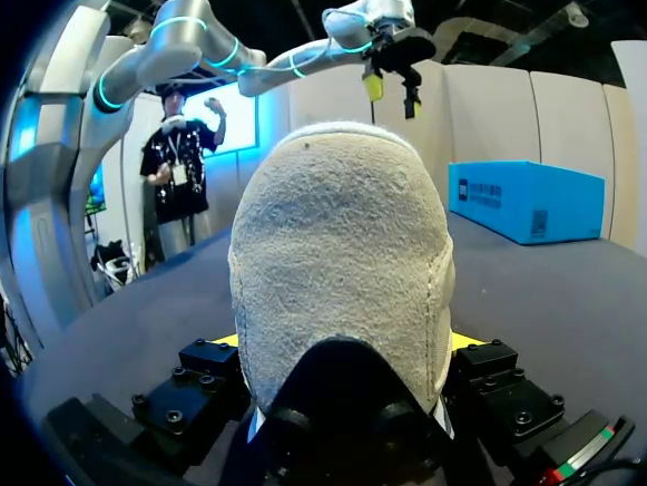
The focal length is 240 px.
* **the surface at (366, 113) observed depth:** 1.46 meters
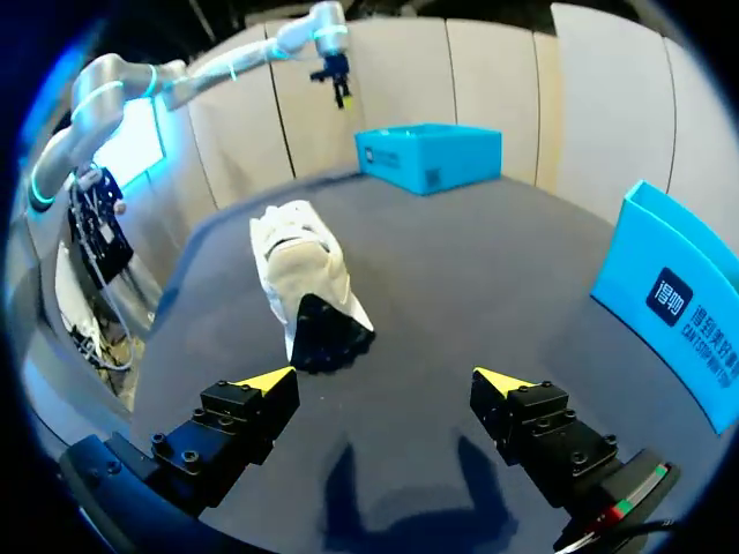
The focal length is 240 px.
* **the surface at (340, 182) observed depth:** 0.70 meters
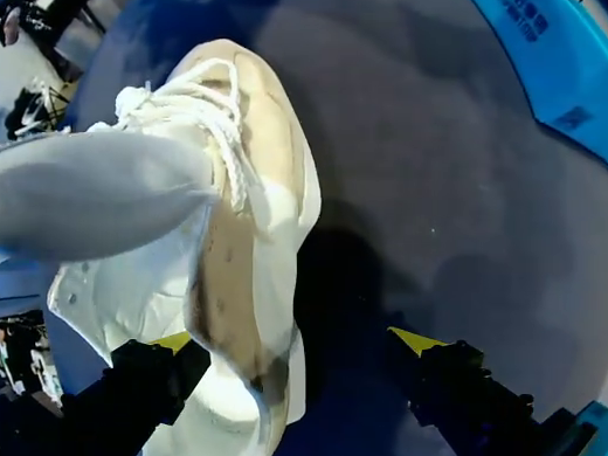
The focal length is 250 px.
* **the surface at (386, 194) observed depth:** 0.16 meters
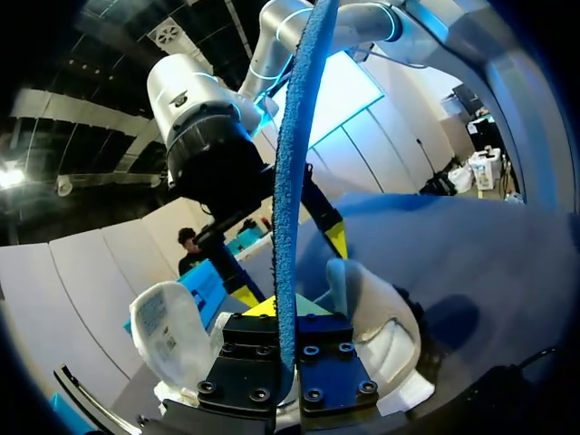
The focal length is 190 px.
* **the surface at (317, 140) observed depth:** 1.63 meters
